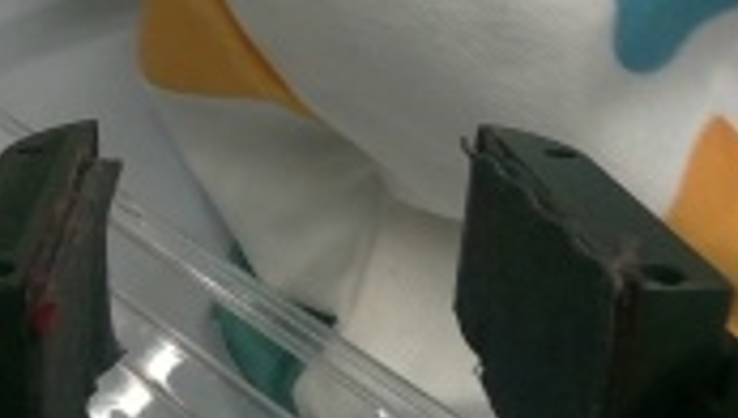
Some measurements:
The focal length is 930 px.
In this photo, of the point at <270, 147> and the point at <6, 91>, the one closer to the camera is the point at <270, 147>.
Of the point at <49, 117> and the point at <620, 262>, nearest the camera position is the point at <620, 262>.
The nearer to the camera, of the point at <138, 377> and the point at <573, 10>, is the point at <573, 10>.
